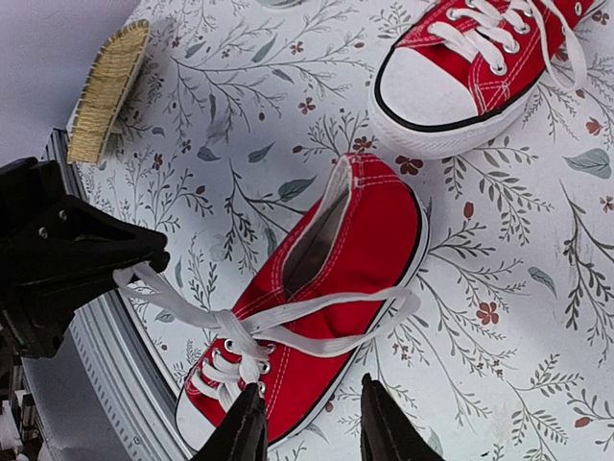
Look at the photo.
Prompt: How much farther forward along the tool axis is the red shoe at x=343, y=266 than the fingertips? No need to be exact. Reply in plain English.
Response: The approach-axis offset between the TCP and the red shoe at x=343, y=266 is 8 centimetres.

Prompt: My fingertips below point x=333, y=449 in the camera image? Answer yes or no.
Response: No.

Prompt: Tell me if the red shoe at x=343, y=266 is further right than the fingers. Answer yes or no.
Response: yes

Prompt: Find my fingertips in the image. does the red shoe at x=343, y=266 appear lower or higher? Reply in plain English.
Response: In the image, the red shoe at x=343, y=266 appears higher than the fingertips.

